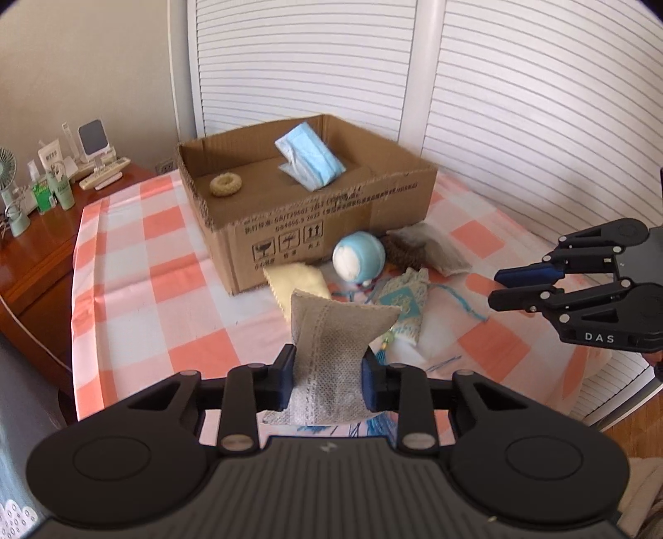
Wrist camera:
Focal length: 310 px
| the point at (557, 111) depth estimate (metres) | 0.338 |
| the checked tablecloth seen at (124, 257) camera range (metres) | 0.304 |
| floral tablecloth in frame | NO |
